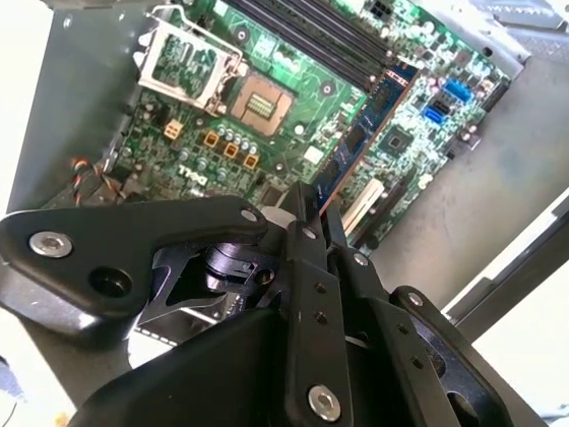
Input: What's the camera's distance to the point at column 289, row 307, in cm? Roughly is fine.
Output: 8 cm.
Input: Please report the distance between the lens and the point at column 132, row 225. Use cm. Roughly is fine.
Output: 8 cm.
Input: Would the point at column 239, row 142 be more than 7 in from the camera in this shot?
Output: Yep.
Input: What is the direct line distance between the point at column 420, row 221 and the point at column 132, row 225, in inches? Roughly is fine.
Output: 12 in.
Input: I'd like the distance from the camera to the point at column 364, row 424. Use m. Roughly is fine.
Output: 0.07 m.
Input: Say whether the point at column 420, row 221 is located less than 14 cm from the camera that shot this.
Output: Nope.
